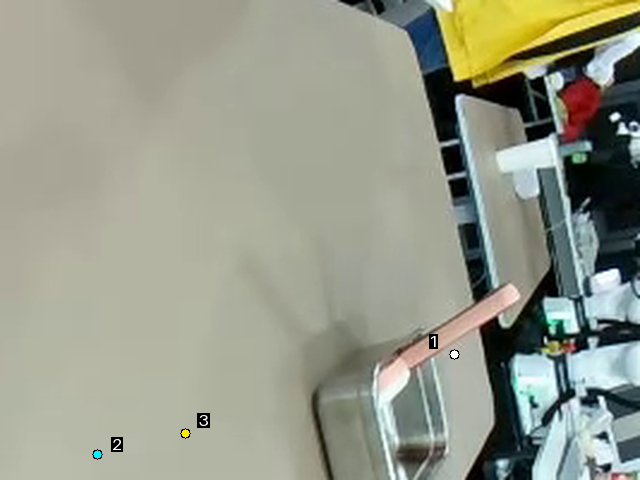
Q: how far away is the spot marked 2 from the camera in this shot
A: 0.415 meters
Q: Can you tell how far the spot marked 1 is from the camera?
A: 1.114 meters
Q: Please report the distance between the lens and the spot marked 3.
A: 0.497 meters
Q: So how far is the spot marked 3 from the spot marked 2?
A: 0.089 meters
